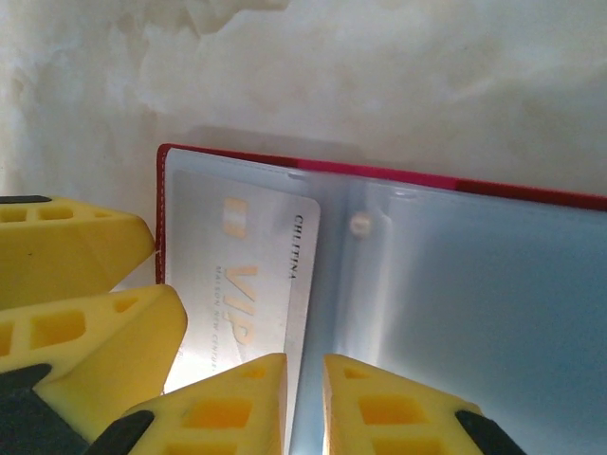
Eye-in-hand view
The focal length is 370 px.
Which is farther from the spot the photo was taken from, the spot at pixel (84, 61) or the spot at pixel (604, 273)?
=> spot at pixel (84, 61)
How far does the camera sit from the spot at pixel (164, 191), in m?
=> 0.133
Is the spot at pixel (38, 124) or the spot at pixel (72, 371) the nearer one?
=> spot at pixel (72, 371)
